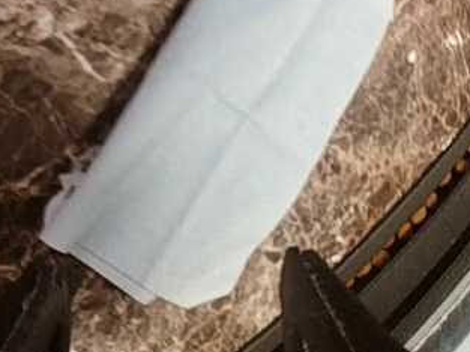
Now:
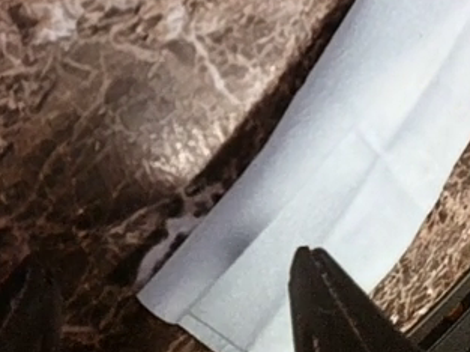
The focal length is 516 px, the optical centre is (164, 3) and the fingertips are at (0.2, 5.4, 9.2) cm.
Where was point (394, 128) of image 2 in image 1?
[258, 91]
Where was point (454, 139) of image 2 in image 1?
[331, 96]
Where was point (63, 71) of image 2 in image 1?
out of view
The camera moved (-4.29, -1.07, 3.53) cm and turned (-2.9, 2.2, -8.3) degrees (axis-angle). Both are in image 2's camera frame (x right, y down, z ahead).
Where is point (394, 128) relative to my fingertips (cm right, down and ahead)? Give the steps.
Match in image 1: (258, 91)
Lens distortion: too large to triangulate
Depth by eye ≈ 12.9 cm
Right of the camera ≈ 6.3 cm
Down from the camera ≈ 3.4 cm
Offset = (right, down, depth) − fingertips = (6.3, 3.4, 12.9) − (0.2, 5.4, 9.2) = (6.1, -2.0, 3.7) cm
Is that point where the fingertips would close? no
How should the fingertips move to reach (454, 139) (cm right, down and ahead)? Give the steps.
Match in image 1: (331, 96)
Lens distortion: too large to triangulate
Depth by eye ≈ 13.9 cm
Right of the camera ≈ 9.0 cm
Down from the camera ≈ 4.2 cm
Offset = (right, down, depth) − fingertips = (9.0, 4.2, 13.9) − (0.2, 5.4, 9.2) = (8.8, -1.2, 4.7) cm
Is that point where the fingertips would close? no
